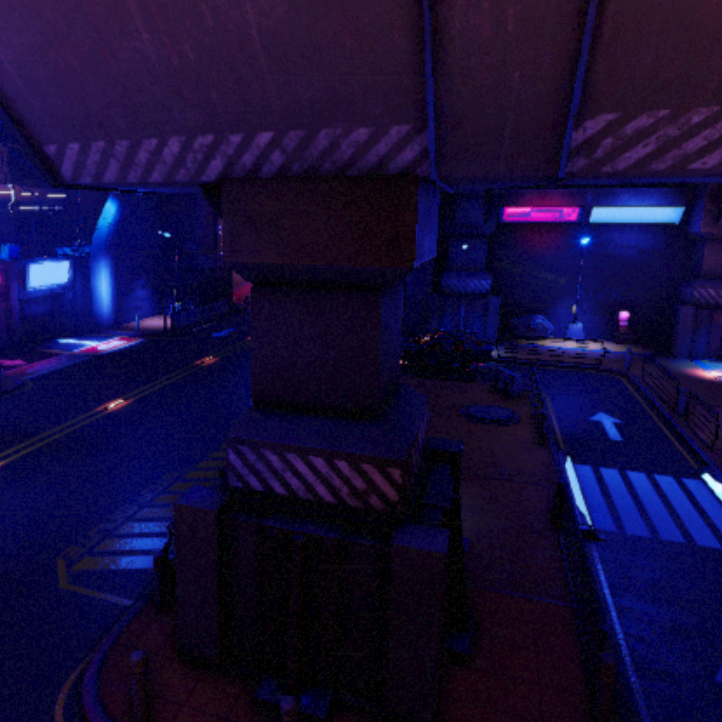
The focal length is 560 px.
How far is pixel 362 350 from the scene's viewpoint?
801 centimetres

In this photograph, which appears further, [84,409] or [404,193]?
[84,409]

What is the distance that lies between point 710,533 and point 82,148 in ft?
50.8

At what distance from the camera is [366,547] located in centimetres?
785

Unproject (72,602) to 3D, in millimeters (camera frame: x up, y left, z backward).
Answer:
(-4507, 5450, -10182)

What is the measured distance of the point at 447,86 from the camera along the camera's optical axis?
19.2 ft

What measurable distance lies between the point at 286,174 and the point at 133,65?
2240 mm

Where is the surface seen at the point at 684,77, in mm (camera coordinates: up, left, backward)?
(2698, -3015, -5465)

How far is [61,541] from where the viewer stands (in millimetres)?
11998

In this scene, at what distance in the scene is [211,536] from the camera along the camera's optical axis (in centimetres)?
822

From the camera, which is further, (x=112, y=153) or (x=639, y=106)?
(x=112, y=153)

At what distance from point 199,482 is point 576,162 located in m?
12.4

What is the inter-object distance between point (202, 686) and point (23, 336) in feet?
94.2

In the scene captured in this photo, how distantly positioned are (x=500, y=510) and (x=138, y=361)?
20.1 m

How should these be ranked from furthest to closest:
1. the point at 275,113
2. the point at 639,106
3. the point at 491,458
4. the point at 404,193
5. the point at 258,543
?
the point at 491,458 → the point at 258,543 → the point at 404,193 → the point at 275,113 → the point at 639,106

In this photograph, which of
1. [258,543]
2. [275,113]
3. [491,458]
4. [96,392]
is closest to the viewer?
[275,113]

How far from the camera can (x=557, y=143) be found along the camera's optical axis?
626cm

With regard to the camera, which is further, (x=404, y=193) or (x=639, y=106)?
(x=404, y=193)

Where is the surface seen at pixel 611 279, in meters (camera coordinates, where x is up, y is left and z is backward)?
(4.99, -14.57, -34.47)

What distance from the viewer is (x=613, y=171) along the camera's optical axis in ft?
21.2

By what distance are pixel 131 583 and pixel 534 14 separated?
1129 centimetres

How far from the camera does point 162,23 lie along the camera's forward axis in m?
5.64

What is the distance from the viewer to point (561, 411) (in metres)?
22.4
